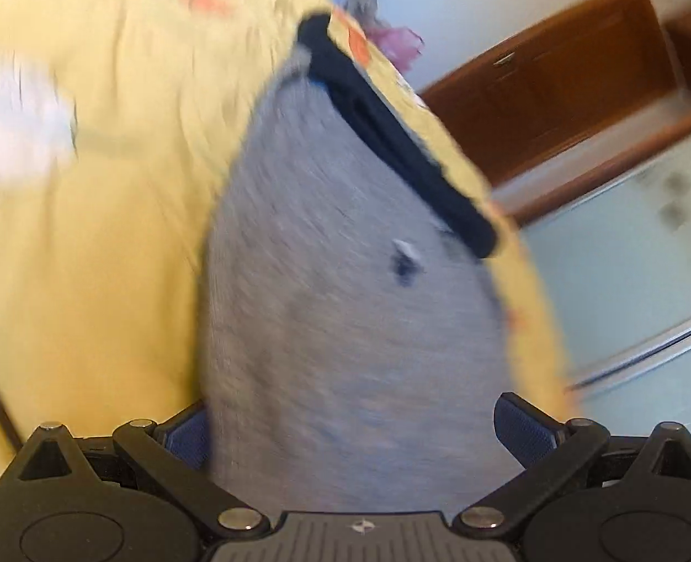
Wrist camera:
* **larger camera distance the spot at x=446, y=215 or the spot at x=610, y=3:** spot at x=610, y=3
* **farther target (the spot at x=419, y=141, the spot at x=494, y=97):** spot at x=494, y=97
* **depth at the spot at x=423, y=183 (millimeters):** 473
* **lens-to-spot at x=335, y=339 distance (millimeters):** 220
